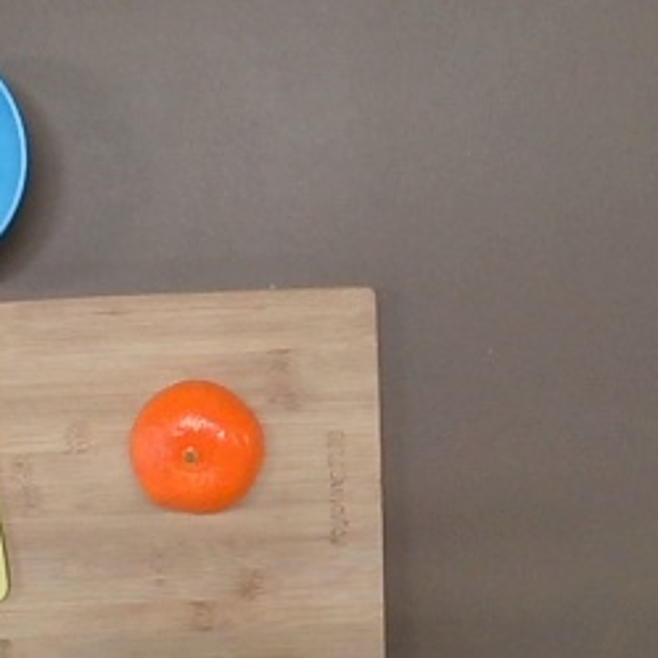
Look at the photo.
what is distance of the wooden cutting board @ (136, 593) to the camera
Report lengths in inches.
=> Approximately 24.3in.
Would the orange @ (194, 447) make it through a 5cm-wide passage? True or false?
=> False.
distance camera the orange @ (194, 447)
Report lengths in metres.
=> Approximately 0.552m.
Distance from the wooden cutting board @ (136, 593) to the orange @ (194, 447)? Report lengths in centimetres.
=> Approximately 11.6cm.
